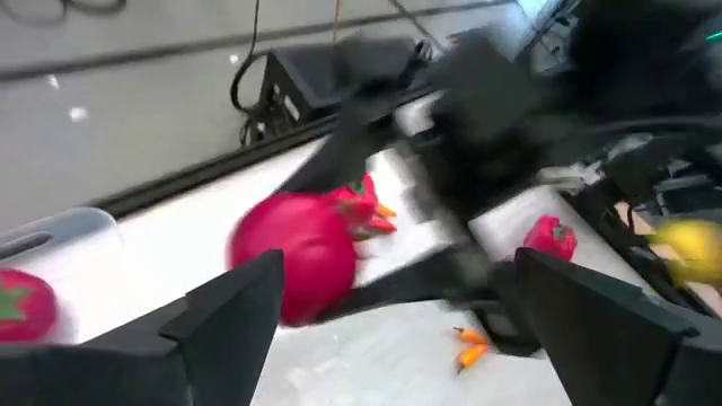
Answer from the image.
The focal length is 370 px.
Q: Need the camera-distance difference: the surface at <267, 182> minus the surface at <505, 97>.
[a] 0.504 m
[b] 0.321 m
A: [b]
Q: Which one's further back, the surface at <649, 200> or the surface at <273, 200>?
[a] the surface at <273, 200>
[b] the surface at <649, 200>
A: [b]
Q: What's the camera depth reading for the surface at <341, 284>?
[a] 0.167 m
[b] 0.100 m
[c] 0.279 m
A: [a]
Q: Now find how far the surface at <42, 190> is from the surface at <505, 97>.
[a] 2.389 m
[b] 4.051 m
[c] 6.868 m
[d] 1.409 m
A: [d]
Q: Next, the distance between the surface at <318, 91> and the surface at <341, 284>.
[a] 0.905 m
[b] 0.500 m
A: [a]
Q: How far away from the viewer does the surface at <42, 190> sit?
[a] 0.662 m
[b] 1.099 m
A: [b]
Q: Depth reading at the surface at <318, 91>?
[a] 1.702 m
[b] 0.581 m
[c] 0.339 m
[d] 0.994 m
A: [d]
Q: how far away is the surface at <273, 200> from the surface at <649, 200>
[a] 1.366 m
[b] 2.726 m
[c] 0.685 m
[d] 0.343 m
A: [c]
